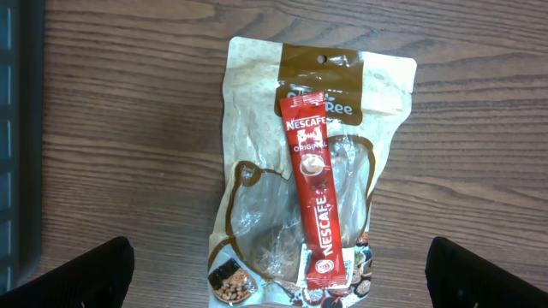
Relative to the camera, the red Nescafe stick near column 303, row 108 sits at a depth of 0.206 metres.
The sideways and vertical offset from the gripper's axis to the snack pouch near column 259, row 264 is 0.012 metres left and 0.111 metres down.
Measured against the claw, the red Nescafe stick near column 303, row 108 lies right.
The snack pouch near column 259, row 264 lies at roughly 0.231 metres from the camera.
